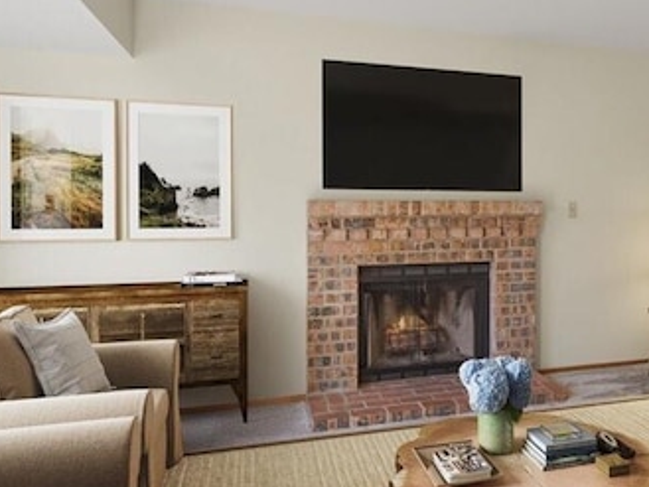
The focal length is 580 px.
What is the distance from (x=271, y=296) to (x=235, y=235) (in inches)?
18.8

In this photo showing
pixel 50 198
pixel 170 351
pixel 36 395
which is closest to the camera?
pixel 36 395

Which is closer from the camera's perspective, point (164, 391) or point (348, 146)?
point (164, 391)

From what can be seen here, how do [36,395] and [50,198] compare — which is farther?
[50,198]

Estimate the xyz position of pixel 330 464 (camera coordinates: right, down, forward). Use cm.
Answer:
(6, 115, 314)

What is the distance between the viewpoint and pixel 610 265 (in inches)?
177

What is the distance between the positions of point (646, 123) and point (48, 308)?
452cm

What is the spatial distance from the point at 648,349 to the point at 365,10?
3.58 m

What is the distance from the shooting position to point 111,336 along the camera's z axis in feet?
11.9

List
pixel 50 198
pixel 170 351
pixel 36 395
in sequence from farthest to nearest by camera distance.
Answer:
pixel 50 198 > pixel 170 351 > pixel 36 395

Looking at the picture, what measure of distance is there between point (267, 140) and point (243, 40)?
69 centimetres

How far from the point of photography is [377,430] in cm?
357

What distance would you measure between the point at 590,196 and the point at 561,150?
46 cm

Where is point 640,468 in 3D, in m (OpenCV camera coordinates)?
(1.17, 0.84, 2.03)

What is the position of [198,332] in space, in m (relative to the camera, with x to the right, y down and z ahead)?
(-0.71, 0.52, 3.70)

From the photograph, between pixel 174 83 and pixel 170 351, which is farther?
pixel 174 83

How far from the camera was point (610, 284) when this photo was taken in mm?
4513

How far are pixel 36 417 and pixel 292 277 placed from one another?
6.74 ft

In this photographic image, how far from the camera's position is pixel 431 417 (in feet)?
12.1

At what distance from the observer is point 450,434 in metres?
2.47

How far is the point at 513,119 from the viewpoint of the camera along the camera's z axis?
4.33m

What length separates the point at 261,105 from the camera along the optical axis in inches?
161

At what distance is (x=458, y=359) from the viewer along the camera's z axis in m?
4.39
